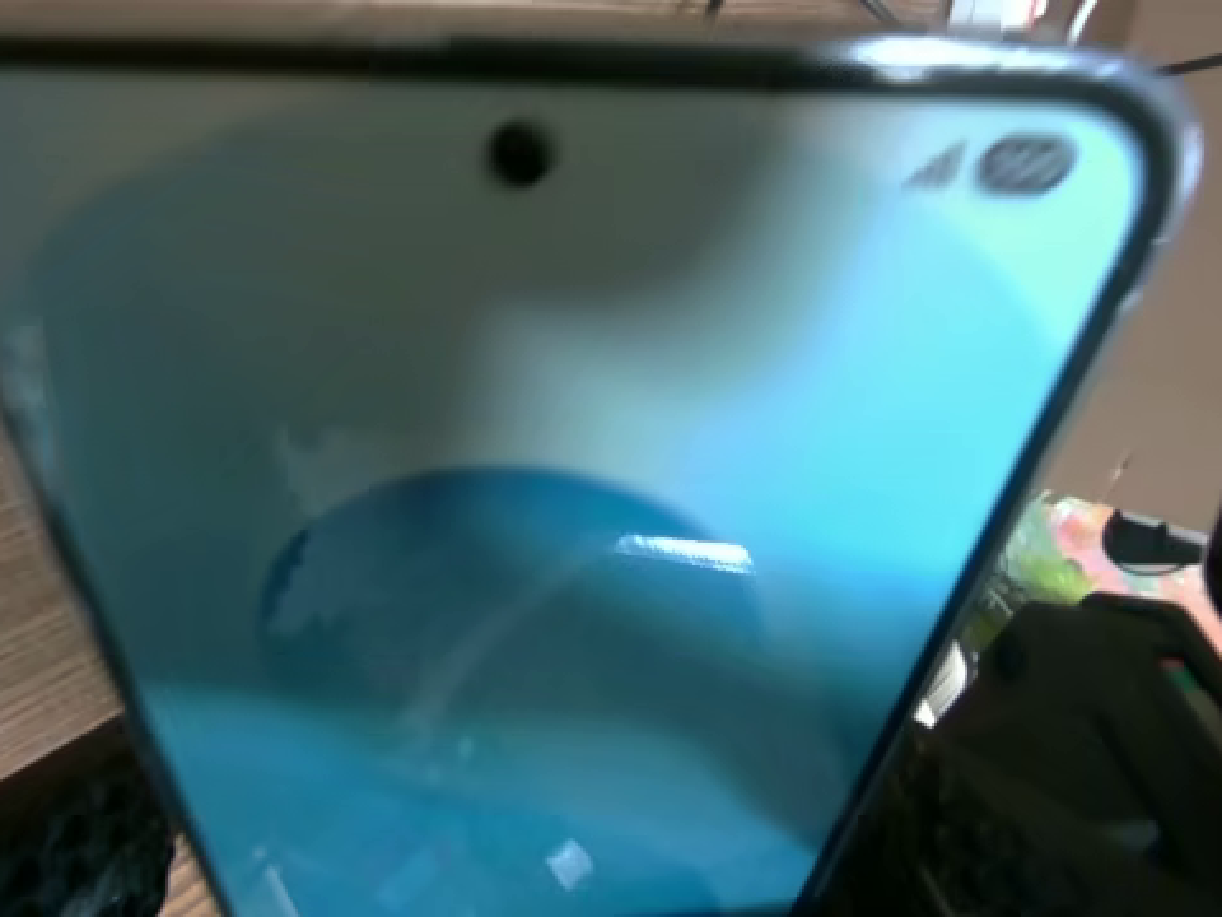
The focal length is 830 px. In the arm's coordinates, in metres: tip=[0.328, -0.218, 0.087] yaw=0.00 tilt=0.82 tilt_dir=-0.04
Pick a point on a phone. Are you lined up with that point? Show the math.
Phone: pixel (535, 347)
Where the gripper would land if lowered straight down: (136, 466)
Gap right in the image ≈ -0.015 m, after correcting for the viewing angle (in raw pixels, the point is right of the landing spot)
Gap up in the image ≈ 0.057 m
Image right, in the arm's axes = (cos(yaw), sin(yaw)) = (cos(0.00), sin(0.00)) = (1.000, 0.000)
Image up, in the arm's axes = (-sin(yaw), cos(yaw)) = (0.000, 1.000)
Move = gap right * image right + gap up * image up = -0.015 * (1.000, 0.000) + 0.057 * (0.000, 1.000) = (-0.015, 0.057) m
Target = tip + move = (0.328, -0.218) + (-0.015, 0.057) = (0.313, -0.161) m
Length of the move = sqrt((-0.015)^2 + 0.057^2) = 0.059 m
Lined up (within 0.02 m)? 0.059 >= 0.02, so no
